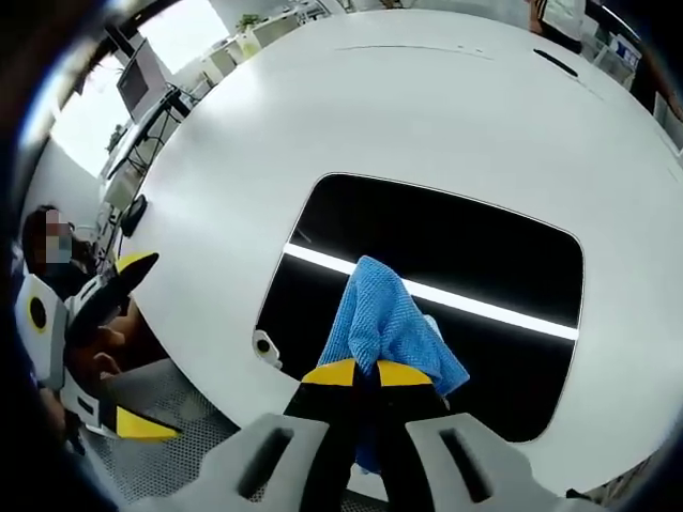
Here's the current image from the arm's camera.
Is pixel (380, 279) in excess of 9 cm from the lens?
Yes
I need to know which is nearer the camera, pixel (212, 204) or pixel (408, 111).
Pixel (408, 111)
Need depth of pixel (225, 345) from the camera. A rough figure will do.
17 cm
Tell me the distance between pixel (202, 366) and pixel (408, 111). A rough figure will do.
33 cm
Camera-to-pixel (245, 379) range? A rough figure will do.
15 cm
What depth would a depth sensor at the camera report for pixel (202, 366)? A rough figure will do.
17 cm
